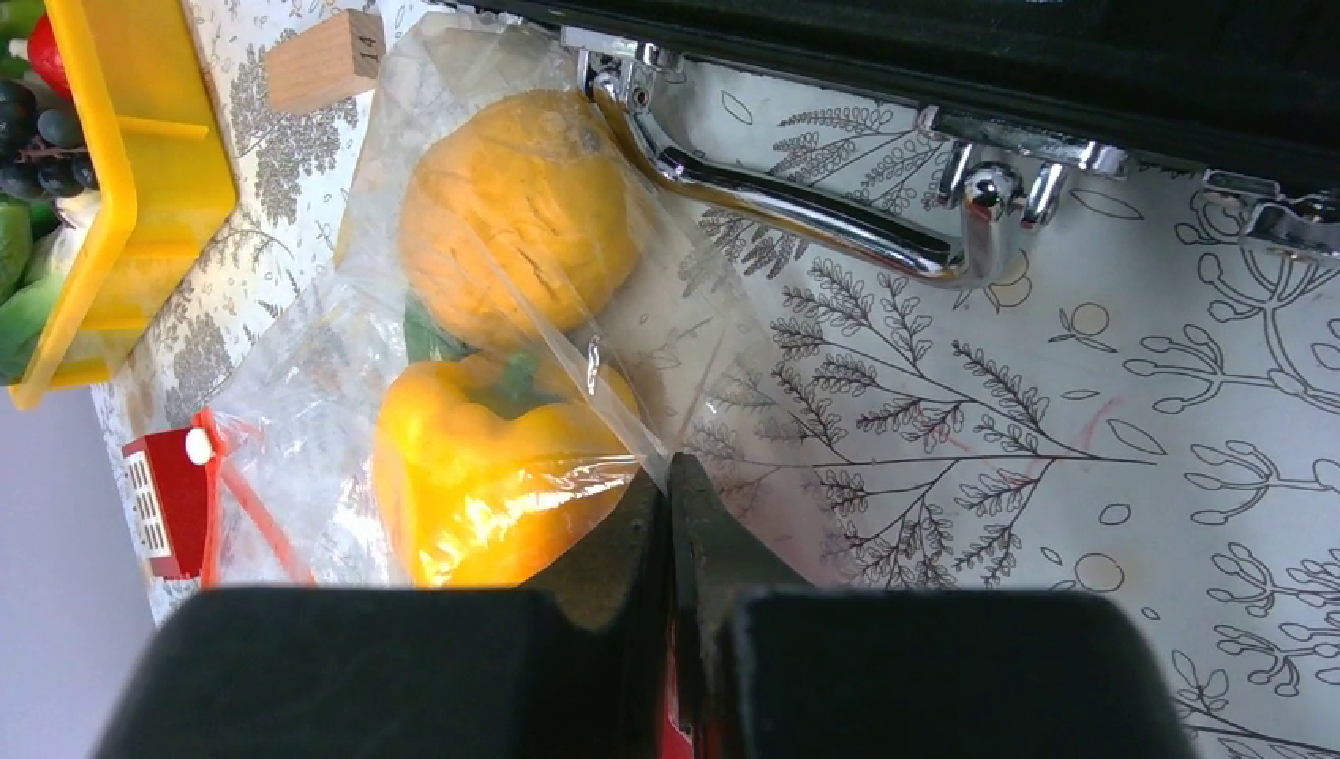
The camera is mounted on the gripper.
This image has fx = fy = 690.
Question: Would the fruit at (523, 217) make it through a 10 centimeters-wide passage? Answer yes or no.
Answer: yes

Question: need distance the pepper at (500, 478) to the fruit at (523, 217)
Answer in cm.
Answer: approx. 7 centimeters

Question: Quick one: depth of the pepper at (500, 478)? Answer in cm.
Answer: approx. 16 centimeters

